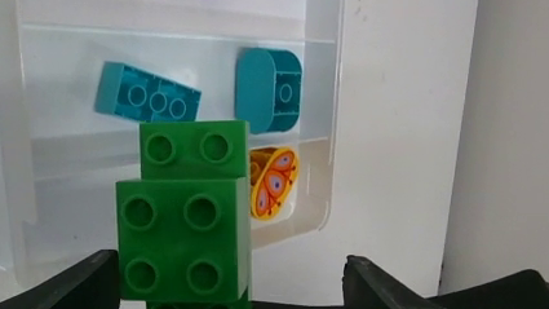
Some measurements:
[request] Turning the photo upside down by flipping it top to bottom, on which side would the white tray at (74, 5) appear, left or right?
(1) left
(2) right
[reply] (1) left
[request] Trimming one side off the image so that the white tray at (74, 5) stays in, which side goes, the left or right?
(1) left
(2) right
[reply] (2) right
